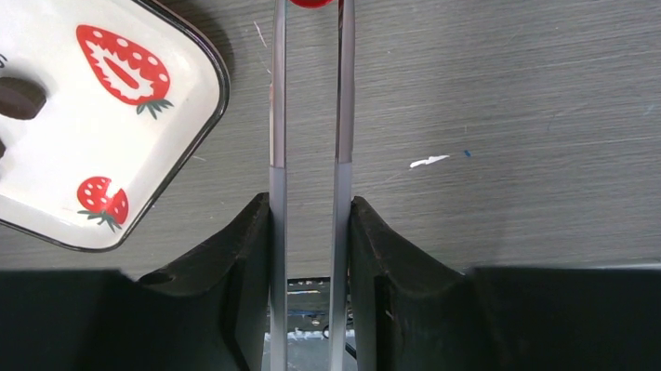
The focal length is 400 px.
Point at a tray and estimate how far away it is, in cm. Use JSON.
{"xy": [38, 18], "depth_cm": 22.5}
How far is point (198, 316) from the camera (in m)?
0.049
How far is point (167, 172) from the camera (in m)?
0.287
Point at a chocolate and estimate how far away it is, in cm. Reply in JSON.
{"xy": [13, 97], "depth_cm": 24.2}
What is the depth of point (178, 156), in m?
0.277
